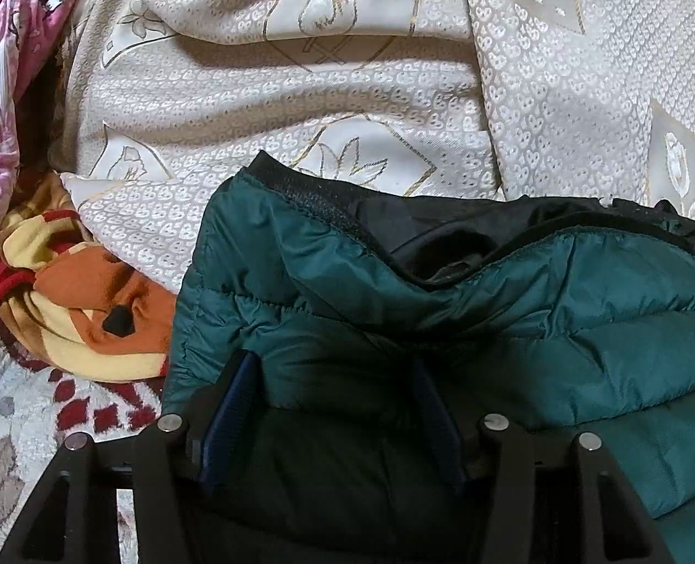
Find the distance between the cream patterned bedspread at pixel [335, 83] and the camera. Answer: about 20 centimeters
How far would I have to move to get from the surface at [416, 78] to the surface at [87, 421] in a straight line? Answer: about 33 centimeters
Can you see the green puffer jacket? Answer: yes
